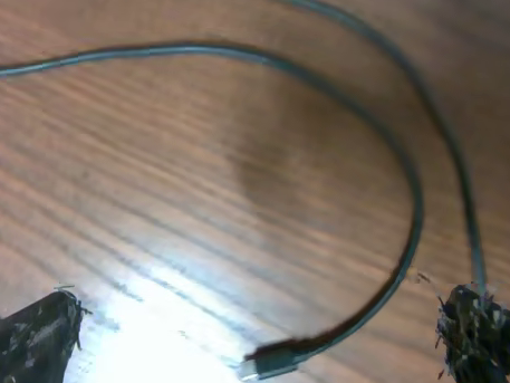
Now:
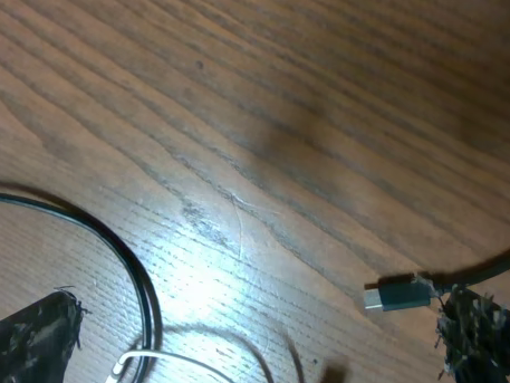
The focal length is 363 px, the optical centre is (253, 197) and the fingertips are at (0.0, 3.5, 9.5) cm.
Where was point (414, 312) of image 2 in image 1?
[287, 377]
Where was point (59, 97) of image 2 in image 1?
out of view
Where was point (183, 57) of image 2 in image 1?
[69, 167]
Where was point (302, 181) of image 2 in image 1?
[178, 266]
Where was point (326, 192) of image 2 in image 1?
[200, 276]
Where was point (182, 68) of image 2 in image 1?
[68, 177]
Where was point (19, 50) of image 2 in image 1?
out of view
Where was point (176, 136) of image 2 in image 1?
[68, 236]
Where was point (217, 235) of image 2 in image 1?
[110, 321]
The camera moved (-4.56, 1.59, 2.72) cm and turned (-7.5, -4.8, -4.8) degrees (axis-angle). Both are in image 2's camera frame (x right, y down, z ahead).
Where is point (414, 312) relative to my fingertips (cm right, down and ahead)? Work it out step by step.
Match in image 1: (287, 377)
Lens distortion: small
Corrected for the turn = (287, 377) rotated by (7.5, 4.8, 4.8) degrees = (303, 326)
Disparity in x = 303 - 414 = -111 px
Pixels from centre = 303 - 253 = 50 px
Depth = (focal length * move right - pixels from centre * move ahead) / disparity = (363 * (-4.56) - 50 * 2.72) / (-111) = (-1655.28 - 136) / (-111) = -1791.28 / (-111) = 16.1 cm
Right of the camera = (x - centre x) * depth / focal length = (414 - 253) * 16.1 / 363 = 7.1 cm
Down from the camera = (y - centre y) * depth / focal length = (312 - 197) * 16.1 / 363 = 5.1 cm
Offset = (right, down, depth) - fingertips = (7.1, 5.1, 16.1) - (0.0, 3.5, 9.5) = (7.1, 1.6, 6.6) cm
Would the fingertips close on that exact spot? no
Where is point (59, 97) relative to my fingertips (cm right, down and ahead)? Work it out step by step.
Match in image 1: out of view, so can't triangulate
Depth ≈ 17.9 cm
Right of the camera = (x - centre x) * depth / focal length = (59 - 253) * 17.9 / 363 = -9.6 cm
Down from the camera = (y - centre y) * depth / focal length = (97 - 197) * 17.9 / 363 = -4.9 cm
Offset = (right, down, depth) - fingertips = (-9.6, -4.9, 17.9) - (0.0, 3.5, 9.5) = (-9.6, -8.4, 8.4) cm
Would the fingertips close on that exact spot? no
